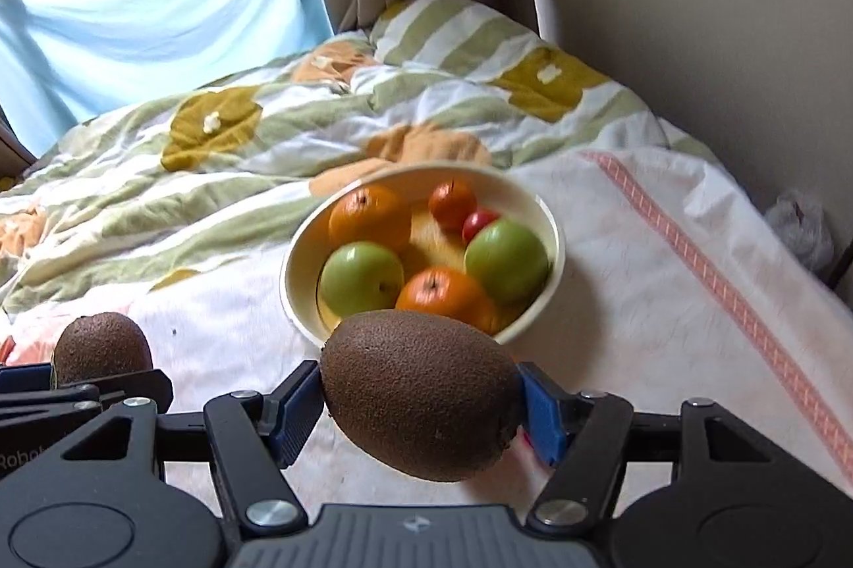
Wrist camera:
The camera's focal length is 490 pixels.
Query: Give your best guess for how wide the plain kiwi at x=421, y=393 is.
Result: 5.6 cm
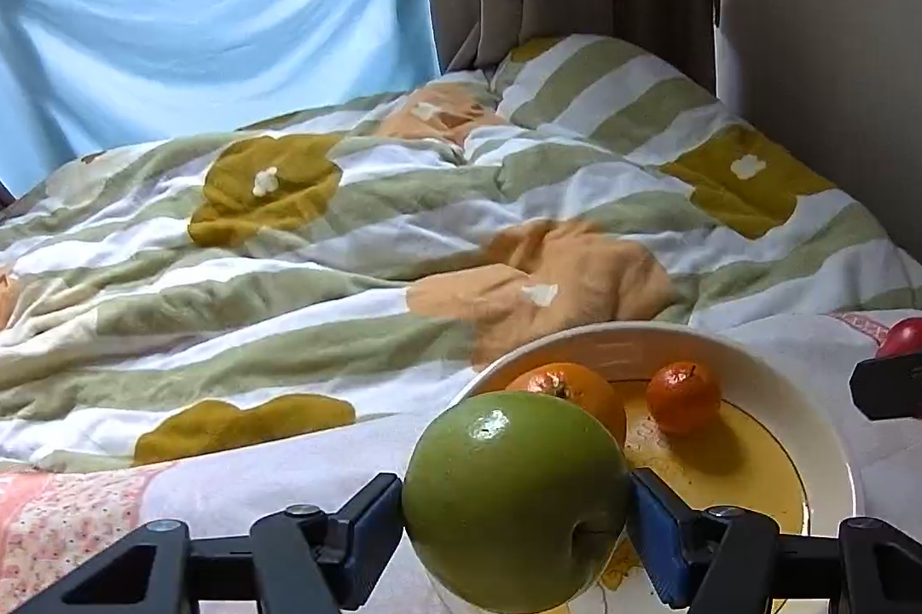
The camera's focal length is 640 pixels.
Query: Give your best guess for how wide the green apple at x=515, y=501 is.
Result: 4.8 cm
